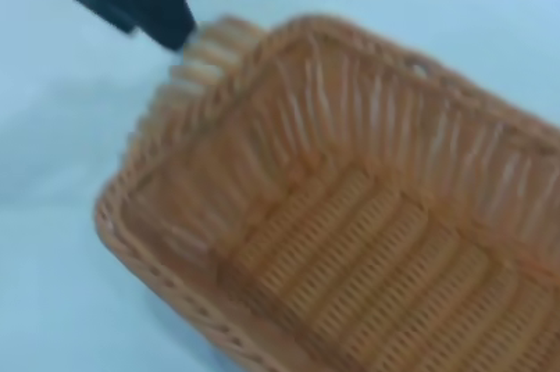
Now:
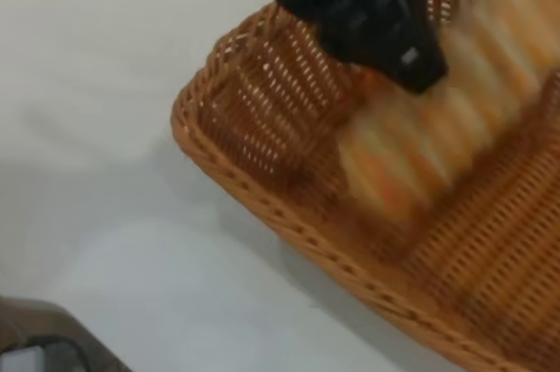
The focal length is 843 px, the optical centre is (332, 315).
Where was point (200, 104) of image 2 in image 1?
[125, 198]
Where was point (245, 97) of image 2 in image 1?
[173, 190]
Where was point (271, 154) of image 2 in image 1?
[200, 246]
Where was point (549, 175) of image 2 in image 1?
[477, 271]
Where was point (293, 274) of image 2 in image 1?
[221, 368]
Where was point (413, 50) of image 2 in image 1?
moved
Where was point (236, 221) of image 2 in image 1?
[164, 313]
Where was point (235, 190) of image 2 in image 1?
[157, 288]
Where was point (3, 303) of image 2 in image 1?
out of view
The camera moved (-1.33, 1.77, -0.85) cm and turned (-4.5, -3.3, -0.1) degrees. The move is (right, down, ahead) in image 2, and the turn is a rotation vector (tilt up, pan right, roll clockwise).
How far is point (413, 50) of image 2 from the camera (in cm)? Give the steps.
In image 1: it moved, so can't triangulate
Depth: about 42.2 cm
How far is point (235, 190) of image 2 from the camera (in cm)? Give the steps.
In image 1: (157, 288)
Lens distortion: small
With the camera's turn undone = (157, 288) rotated by (4.5, 3.3, 0.1) degrees = (206, 222)
Shift in y = 222 - 190 = 32 px
Pixels from centre = 222 - 315 = -93 px
Depth = (focal length * move down - pixels from centre * move ahead) / shift = (843 * 1.77 - (-93) * (-0.85)) / 32 = (1492.11 - 79.05) / 32 = 1413.06 / 32 = 44.2 cm
